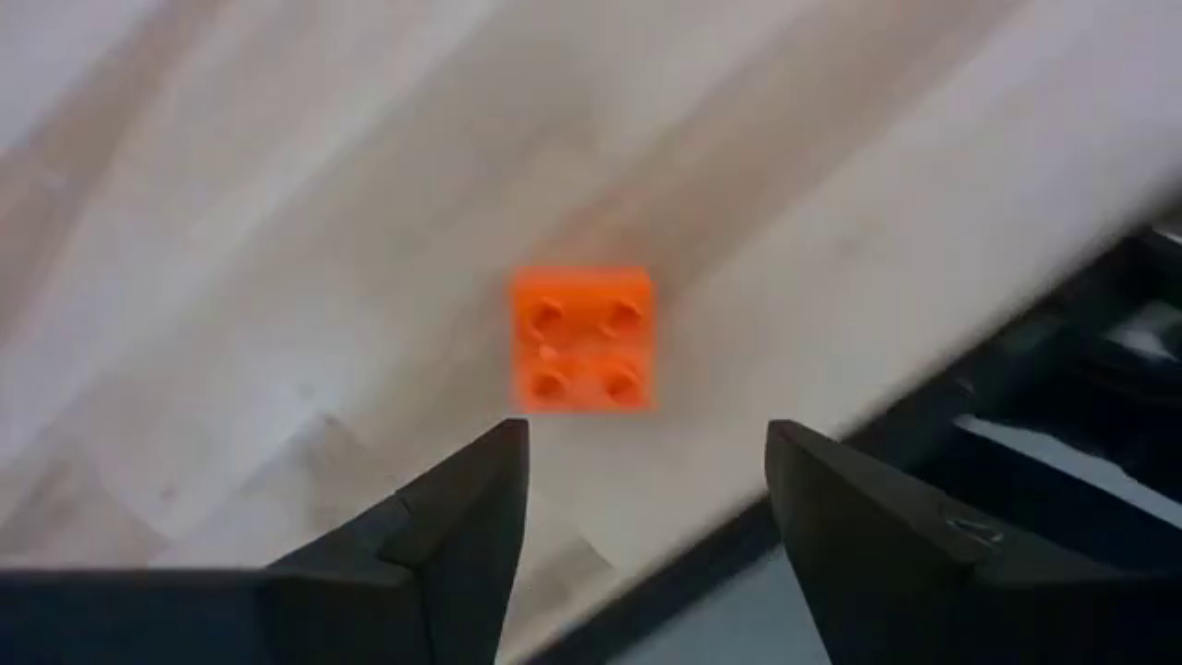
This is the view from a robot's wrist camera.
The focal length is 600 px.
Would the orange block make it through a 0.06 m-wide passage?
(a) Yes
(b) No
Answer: a
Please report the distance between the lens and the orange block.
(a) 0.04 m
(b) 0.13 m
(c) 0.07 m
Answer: b
